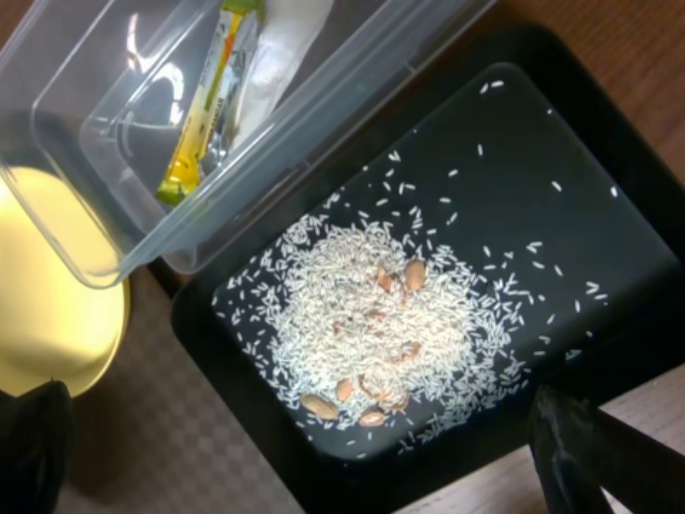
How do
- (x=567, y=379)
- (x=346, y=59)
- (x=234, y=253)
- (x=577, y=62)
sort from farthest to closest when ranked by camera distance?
(x=234, y=253) > (x=567, y=379) > (x=577, y=62) > (x=346, y=59)

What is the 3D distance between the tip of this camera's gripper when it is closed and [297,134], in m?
0.194

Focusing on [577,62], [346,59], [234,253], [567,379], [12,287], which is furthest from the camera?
[12,287]

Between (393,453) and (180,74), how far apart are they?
0.293 m

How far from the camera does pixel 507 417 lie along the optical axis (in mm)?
293

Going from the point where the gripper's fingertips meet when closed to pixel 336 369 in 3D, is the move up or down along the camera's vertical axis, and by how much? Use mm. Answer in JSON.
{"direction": "down", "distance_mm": 41}

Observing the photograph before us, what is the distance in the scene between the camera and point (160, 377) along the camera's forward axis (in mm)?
341

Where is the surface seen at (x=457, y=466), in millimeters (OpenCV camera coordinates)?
(70, 129, 294)

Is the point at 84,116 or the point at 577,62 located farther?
the point at 84,116

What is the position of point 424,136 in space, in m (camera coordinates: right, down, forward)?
(0.048, -0.072, 0.282)

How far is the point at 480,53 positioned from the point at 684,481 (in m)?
0.250

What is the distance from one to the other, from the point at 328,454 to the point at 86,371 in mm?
202

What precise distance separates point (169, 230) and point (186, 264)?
0.350 feet

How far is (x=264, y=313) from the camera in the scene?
0.318 meters

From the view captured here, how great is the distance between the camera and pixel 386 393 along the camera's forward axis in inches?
12.11

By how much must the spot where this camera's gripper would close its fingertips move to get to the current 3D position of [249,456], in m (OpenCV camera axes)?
(-0.059, 0.112, 0.241)

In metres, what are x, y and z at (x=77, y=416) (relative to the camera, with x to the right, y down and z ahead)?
(-0.220, 0.133, 0.363)

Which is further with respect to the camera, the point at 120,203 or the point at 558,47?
the point at 120,203

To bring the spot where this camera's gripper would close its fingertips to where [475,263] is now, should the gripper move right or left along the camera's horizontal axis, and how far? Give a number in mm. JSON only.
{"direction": "right", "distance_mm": 89}

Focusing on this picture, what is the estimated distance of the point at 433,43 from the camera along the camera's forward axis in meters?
0.270

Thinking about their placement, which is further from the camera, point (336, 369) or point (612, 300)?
point (336, 369)

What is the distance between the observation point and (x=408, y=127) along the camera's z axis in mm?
283

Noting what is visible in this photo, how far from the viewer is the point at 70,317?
1.143 feet

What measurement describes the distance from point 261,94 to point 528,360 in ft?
0.739

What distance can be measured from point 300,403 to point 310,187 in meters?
0.149

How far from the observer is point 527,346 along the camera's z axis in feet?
0.944

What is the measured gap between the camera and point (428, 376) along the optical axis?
301mm
